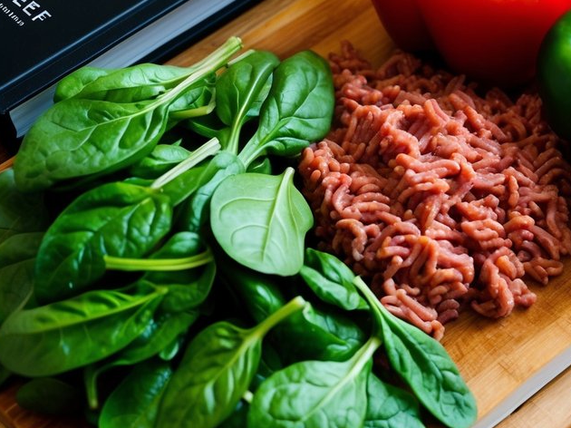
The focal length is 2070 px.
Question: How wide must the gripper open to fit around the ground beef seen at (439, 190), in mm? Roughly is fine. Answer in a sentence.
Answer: The span of the ground beef seen at (439, 190) from edge to edge is 110 mm.

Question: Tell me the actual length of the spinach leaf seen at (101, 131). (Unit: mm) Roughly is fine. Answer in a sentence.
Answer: The true length of the spinach leaf seen at (101, 131), not its pixel size, is 89 mm.

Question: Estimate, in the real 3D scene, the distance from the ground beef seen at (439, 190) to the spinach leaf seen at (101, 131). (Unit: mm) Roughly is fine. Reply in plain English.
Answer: Straight-line distance, the ground beef seen at (439, 190) to the spinach leaf seen at (101, 131): 119 mm.

